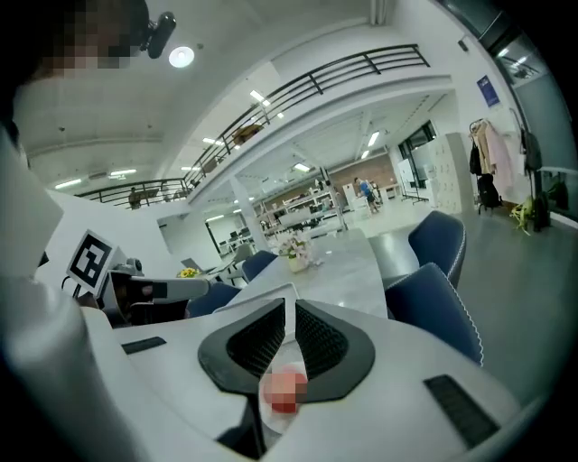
When you look at this photo, can you tell me which of the two, point x=330, y=254 or point x=379, y=167, is positioned farther away from the camera that took it?

point x=379, y=167

What distance separates point x=279, y=115 from the camera? Answer in m.

2.51

Compute the depth of point x=164, y=215 in camera coordinates. Answer in m.

3.22

